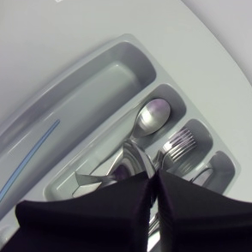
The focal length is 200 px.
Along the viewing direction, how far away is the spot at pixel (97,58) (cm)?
25.5

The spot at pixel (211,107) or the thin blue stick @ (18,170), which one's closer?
thin blue stick @ (18,170)

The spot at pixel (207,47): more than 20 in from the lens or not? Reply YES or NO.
NO

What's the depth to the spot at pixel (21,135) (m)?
0.248

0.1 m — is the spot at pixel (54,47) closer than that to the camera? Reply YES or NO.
NO

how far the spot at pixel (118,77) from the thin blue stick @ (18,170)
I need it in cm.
20.9

